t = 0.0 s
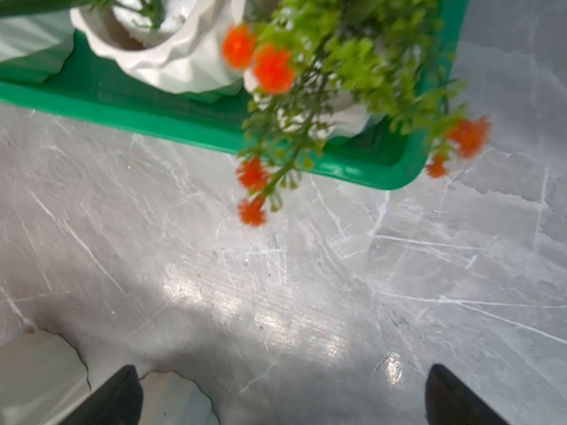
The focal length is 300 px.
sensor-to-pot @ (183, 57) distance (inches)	6
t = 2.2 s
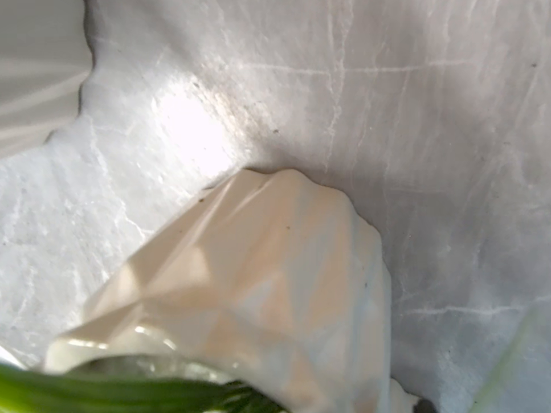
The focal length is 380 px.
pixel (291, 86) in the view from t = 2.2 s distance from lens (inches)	5
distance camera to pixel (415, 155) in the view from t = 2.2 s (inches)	5
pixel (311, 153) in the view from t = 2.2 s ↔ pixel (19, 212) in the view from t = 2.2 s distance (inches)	5
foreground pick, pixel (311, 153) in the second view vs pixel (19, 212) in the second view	pixel (311, 153) in the second view
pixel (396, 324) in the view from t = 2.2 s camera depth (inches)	6
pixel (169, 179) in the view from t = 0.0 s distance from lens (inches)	10
